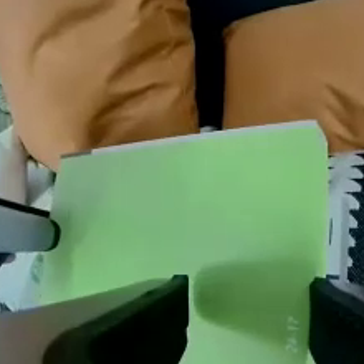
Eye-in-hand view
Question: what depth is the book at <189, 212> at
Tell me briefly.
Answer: 12.3 cm from the camera.

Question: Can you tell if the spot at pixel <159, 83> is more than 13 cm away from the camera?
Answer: yes

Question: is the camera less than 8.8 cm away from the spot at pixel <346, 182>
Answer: no

